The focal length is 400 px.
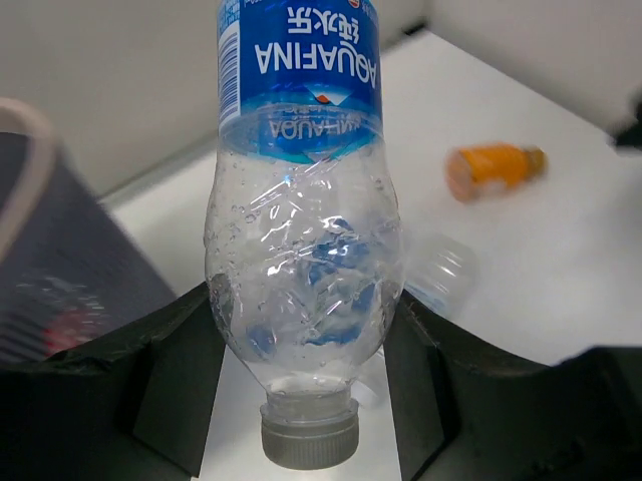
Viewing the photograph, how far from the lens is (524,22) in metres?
0.592

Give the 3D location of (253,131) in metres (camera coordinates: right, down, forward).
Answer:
(-0.019, -0.031, 0.109)

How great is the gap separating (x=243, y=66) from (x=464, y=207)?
0.463m

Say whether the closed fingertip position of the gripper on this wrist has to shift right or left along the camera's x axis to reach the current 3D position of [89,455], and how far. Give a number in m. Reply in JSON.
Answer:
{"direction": "left", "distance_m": 0.031}

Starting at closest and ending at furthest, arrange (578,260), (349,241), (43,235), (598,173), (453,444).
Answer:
1. (453,444)
2. (349,241)
3. (43,235)
4. (578,260)
5. (598,173)

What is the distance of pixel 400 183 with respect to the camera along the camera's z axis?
21.85 inches

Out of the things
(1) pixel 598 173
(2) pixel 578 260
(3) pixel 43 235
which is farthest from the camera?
(1) pixel 598 173

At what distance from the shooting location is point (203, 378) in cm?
11.2

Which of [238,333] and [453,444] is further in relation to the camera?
[238,333]

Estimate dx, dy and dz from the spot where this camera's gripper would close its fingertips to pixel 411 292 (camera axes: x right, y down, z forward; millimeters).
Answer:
(113, 40, 317)

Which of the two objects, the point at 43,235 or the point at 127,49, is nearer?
the point at 43,235

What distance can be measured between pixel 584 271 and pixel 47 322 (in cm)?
51.9

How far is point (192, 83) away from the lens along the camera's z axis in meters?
0.567

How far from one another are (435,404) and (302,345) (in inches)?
1.49

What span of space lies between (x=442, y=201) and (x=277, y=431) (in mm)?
473

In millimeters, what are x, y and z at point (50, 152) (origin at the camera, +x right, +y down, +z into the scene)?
(-141, -48, 203)

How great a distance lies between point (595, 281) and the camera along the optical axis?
1.473 feet

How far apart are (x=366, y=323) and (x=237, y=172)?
2.16 inches

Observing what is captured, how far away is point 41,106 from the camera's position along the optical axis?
47.7cm

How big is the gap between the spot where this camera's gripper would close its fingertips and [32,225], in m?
0.143

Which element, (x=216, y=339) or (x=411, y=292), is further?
(x=411, y=292)

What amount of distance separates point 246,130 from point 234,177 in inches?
0.53

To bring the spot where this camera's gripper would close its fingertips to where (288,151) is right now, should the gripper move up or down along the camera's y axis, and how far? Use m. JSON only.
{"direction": "up", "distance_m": 0.042}

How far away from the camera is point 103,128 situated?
0.540m

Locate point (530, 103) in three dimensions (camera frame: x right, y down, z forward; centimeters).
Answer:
(32.5, -21.8, 60.6)

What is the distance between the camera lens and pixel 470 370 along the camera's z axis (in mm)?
64

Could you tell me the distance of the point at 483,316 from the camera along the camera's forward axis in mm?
444
